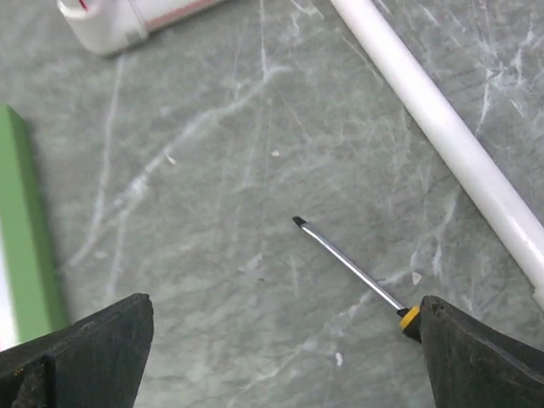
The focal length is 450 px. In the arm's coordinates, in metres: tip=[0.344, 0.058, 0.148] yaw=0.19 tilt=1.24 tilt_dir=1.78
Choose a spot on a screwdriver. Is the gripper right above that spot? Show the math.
Screwdriver: pixel (408, 313)
Spot straight below the gripper: (304, 361)
Gap right in the image ≈ 0.064 m
Gap up in the image ≈ 0.025 m
Image right, in the arm's axes = (cos(yaw), sin(yaw)) = (cos(0.19), sin(0.19)) = (0.982, 0.189)
Image up, in the arm's axes = (-sin(yaw), cos(yaw)) = (-0.189, 0.982)
Move = gap right · image right + gap up · image up = 0.064 · (0.982, 0.189) + 0.025 · (-0.189, 0.982) = (0.058, 0.037) m
Goal = tip + move = (0.344, 0.058) + (0.058, 0.037) = (0.402, 0.095) m
Length of the move = √(0.058² + 0.037²) = 0.069 m
Lined up (within 0.02 m)? 0.069 ≥ 0.02, so no
